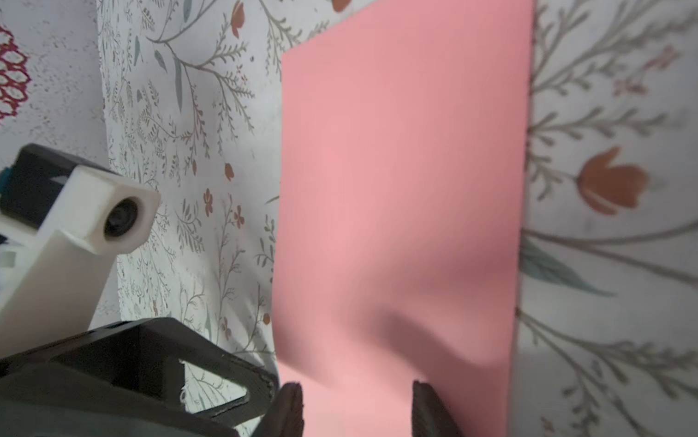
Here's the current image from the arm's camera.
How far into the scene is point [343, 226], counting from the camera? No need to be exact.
0.11 meters.

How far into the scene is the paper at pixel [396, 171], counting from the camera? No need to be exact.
0.10 meters.

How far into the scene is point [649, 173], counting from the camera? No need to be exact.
0.06 meters.

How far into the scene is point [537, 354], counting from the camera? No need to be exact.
0.07 meters.

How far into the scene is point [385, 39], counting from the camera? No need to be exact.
0.10 meters.

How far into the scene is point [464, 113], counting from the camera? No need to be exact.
0.08 meters.

